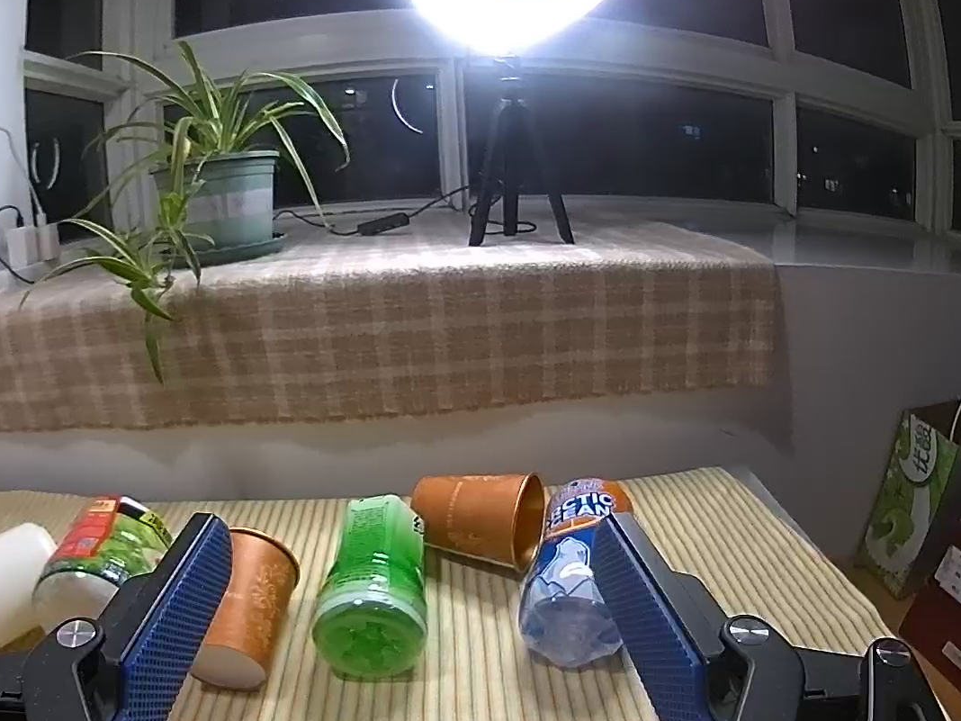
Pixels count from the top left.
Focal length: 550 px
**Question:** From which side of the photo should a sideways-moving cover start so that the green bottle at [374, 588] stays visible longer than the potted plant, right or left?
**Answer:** Left

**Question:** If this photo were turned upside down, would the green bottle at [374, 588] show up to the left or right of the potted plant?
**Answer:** Left

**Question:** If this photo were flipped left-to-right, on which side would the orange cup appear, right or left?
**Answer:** Right

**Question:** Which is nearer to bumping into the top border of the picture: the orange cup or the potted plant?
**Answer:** The potted plant

